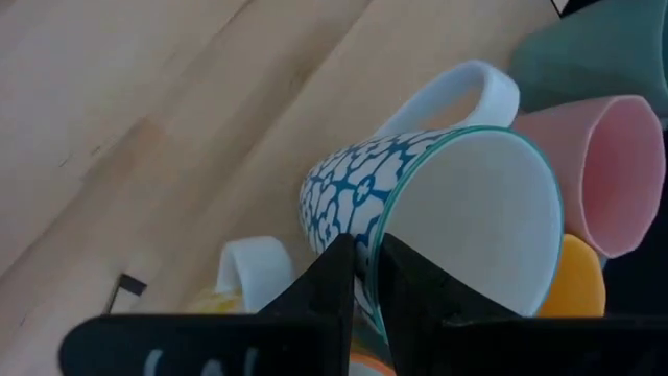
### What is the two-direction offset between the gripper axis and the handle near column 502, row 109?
Right: 4.9 cm, up: 4.2 cm.

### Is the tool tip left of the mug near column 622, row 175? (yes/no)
Yes.

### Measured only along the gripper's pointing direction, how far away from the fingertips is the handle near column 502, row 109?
2.6 cm.

